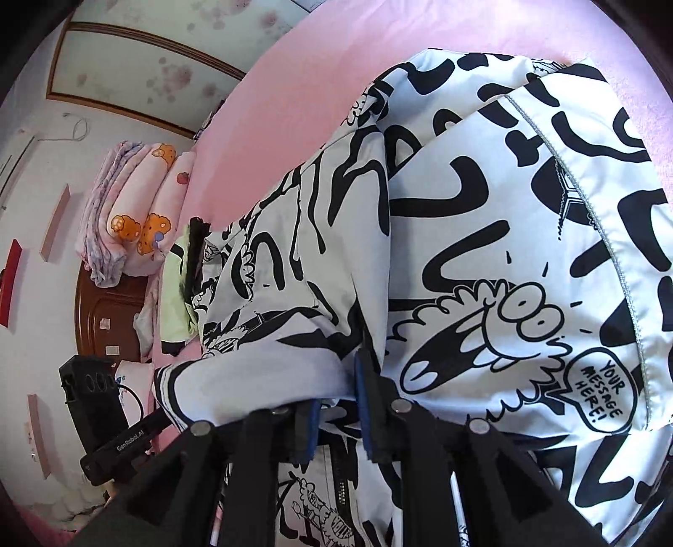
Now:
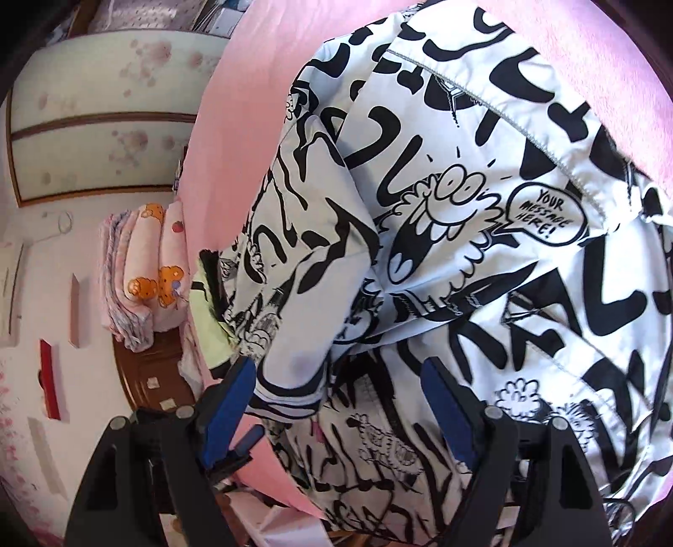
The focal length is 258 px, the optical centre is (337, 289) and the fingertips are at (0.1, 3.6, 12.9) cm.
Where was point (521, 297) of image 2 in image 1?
[531, 454]
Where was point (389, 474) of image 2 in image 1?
[317, 535]
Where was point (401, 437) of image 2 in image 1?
[344, 517]
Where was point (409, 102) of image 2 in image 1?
[510, 174]
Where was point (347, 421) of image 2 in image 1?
[288, 473]
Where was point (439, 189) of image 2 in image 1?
[507, 304]
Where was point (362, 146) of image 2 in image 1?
[426, 195]
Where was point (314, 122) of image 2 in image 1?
[376, 141]
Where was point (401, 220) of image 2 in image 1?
[446, 321]
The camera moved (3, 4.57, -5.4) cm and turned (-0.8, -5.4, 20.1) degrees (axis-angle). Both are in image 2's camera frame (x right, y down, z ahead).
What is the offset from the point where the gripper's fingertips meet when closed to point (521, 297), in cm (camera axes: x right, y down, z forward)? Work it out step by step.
Same point in image 1: (531, 454)
Lens distortion: too large to triangulate
Estimated depth: about 13.5 cm
Right of the camera: about 11.8 cm
Down from the camera: about 0.5 cm
From the fingertips = (right, down, depth) - fingertips = (11.8, 0.5, 13.5) - (0.1, 3.6, 12.9) = (11.7, -3.1, 0.6) cm
Between the fingers? no
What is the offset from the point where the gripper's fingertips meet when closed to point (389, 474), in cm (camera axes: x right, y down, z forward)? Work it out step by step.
Same point in image 1: (317, 535)
Lens distortion: too large to triangulate
Estimated depth: about 24.3 cm
Right of the camera: about 6.2 cm
Down from the camera: about 21.9 cm
From the fingertips = (right, down, depth) - fingertips = (6.2, 21.9, 24.3) - (0.1, 3.6, 12.9) = (6.1, 18.3, 11.4) cm
Between the fingers? no
